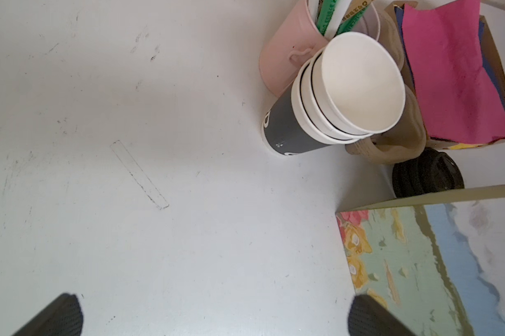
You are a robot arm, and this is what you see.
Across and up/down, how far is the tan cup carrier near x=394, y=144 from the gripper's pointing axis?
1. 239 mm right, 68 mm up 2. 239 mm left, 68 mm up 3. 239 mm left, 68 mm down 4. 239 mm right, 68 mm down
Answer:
4
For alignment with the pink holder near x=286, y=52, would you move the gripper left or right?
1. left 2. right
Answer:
2
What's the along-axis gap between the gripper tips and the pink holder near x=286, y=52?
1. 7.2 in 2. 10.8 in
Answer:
2
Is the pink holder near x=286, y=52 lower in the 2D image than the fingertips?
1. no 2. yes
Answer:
1
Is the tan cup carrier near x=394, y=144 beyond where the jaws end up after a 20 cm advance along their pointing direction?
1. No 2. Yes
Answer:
2
